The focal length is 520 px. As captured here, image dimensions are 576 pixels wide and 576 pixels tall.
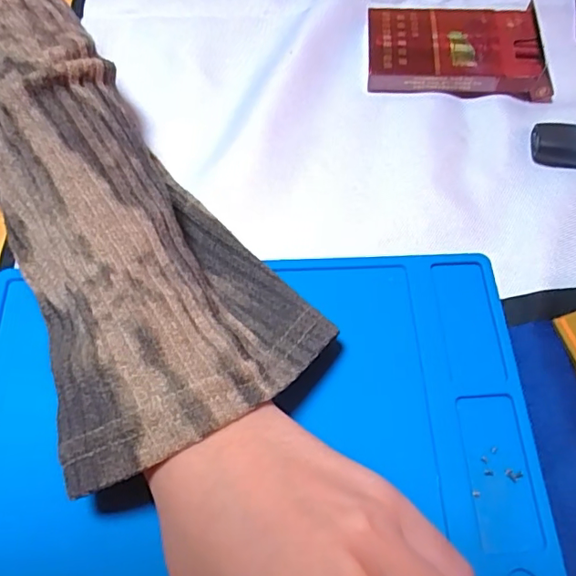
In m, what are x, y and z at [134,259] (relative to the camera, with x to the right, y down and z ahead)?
(-0.057, -0.011, 0.199)

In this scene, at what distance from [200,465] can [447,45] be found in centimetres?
25.6

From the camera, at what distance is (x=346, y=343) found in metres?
0.230

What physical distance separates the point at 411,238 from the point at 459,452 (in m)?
0.102

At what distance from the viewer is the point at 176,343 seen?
0.188 meters

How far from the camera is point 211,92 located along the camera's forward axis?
292 millimetres

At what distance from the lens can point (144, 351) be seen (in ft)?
0.609

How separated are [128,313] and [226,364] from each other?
0.127 ft

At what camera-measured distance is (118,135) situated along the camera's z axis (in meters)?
0.229

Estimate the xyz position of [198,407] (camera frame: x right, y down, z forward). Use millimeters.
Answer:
(-30, 40, 179)

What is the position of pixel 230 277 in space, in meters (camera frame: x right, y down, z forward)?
(-0.026, -0.005, 0.235)

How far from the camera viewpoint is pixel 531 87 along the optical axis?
0.934 ft

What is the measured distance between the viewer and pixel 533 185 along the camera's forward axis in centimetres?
26.8

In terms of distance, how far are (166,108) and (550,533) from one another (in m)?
0.272

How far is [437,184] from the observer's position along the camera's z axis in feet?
0.870

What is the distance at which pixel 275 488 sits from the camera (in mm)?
163

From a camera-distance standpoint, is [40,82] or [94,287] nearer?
[94,287]

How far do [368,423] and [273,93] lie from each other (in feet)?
0.603

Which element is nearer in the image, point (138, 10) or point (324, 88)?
point (324, 88)

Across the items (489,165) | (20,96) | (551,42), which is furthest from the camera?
(551,42)

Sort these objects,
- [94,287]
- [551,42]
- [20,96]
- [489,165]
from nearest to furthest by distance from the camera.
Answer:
[94,287]
[20,96]
[489,165]
[551,42]

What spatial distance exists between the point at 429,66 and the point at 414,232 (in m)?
0.100

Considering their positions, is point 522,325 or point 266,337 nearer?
point 266,337
